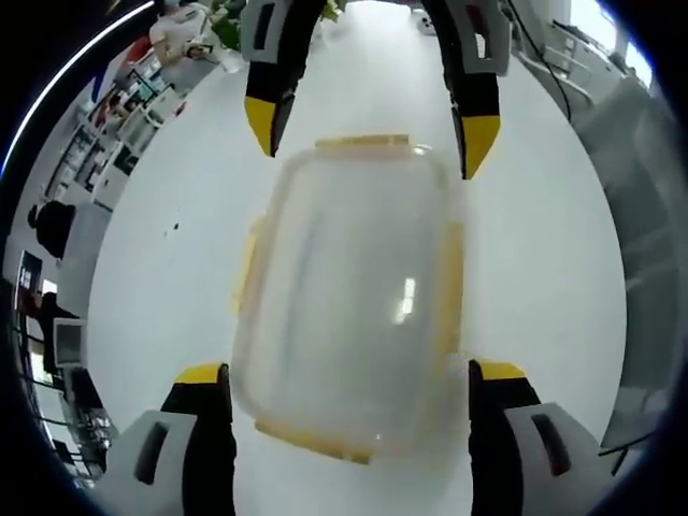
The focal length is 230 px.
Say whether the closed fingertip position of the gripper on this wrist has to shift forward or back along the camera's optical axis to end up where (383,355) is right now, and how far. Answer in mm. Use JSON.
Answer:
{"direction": "forward", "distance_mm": 26}

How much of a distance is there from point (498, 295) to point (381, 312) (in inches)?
3.70

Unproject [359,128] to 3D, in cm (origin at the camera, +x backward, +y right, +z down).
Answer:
(-23.7, 1.2, -15.3)

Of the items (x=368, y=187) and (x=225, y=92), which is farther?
(x=225, y=92)

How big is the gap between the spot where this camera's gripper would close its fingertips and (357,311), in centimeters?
4.9

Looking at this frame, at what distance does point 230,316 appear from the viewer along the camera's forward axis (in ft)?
0.649

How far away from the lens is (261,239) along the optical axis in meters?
0.216

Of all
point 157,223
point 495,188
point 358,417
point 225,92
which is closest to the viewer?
point 358,417

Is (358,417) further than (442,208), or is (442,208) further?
(442,208)

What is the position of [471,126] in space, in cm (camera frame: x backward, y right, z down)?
(-8.6, 6.0, -6.5)

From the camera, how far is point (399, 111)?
0.234 metres

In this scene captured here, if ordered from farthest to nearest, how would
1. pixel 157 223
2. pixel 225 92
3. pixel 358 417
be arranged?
pixel 225 92
pixel 157 223
pixel 358 417

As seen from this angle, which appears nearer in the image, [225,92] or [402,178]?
[402,178]

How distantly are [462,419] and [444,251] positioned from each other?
135 millimetres

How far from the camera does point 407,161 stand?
206 mm

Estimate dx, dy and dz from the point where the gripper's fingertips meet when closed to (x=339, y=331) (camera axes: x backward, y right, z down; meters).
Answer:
(-0.042, -0.005, 0.004)

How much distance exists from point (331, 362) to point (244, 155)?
0.286 meters

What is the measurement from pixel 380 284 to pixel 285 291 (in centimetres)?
8.1

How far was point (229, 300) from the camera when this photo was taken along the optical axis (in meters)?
0.204

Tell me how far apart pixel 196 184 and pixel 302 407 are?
1.127 feet

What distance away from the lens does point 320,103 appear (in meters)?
0.275

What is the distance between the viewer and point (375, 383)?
14.3 centimetres

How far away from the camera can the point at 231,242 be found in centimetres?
22.6

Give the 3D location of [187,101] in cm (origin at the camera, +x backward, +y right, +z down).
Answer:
(-55.5, -62.9, -61.1)

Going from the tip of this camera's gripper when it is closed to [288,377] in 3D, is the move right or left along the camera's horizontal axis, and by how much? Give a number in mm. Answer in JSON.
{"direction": "left", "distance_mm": 46}

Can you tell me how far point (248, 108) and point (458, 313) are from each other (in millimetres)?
196

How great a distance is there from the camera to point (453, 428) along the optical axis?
0.123 metres
